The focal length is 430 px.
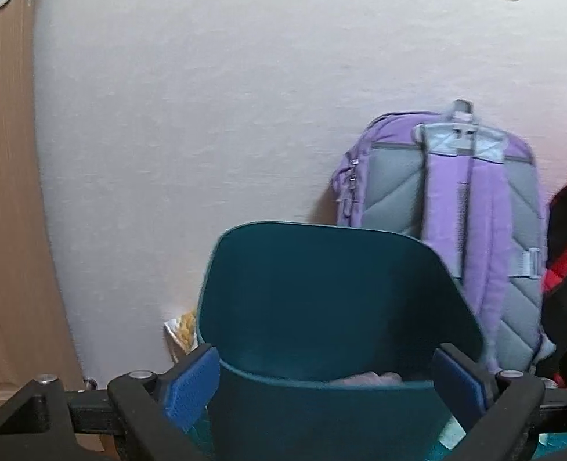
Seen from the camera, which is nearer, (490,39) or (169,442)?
(169,442)

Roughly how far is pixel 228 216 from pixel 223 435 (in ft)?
1.43

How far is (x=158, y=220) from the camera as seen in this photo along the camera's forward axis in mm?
691

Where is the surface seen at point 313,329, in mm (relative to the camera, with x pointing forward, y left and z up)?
(485, -34, -113)

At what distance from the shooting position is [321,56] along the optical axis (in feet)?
1.93

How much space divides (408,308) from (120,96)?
19.50 inches

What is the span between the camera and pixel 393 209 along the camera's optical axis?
55.9 centimetres

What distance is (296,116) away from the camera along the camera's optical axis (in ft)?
2.06

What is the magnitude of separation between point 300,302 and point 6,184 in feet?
1.47

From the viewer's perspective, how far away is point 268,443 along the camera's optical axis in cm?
28.0

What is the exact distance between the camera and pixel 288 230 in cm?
43.5

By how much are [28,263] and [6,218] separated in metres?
0.08

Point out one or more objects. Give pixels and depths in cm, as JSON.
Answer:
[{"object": "teal bin", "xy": [332, 302], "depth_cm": 47.1}]

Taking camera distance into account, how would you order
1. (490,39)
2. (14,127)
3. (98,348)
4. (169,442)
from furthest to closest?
(98,348) → (490,39) → (14,127) → (169,442)

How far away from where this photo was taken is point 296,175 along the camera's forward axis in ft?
2.19

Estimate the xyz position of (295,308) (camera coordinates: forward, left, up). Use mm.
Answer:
(472, -13, -86)

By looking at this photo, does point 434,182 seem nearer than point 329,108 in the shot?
Yes

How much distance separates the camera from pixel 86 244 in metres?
0.70
